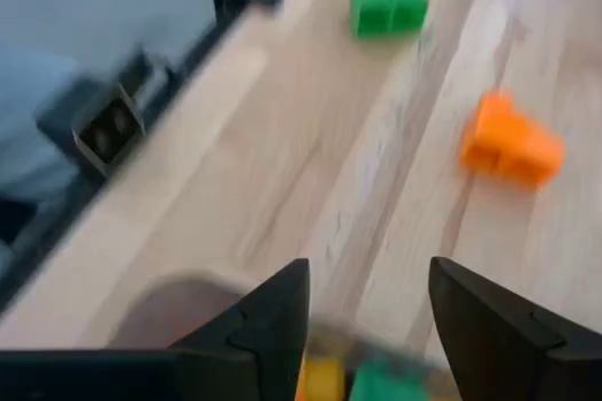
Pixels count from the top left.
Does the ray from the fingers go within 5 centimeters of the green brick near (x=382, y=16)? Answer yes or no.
No
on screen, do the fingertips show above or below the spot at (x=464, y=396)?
Above
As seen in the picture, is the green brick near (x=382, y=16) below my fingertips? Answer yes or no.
No
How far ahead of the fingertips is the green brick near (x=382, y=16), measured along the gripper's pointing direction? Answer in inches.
10.2 inches
